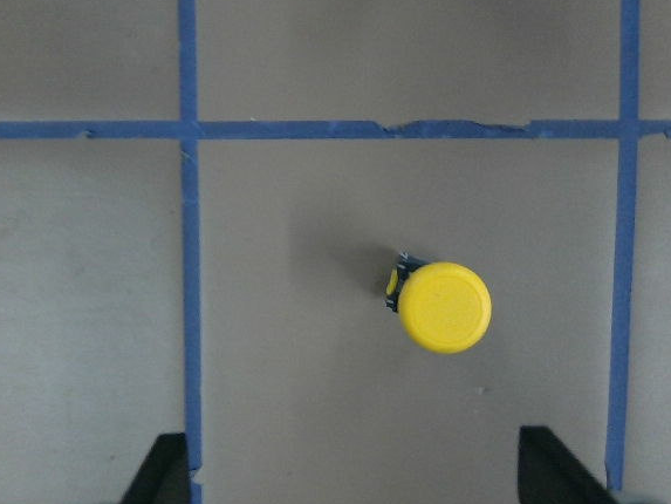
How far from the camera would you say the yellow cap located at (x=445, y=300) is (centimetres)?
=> Roughly 22.7 cm.
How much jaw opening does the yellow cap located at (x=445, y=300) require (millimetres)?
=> About 38 mm, judging by the image.
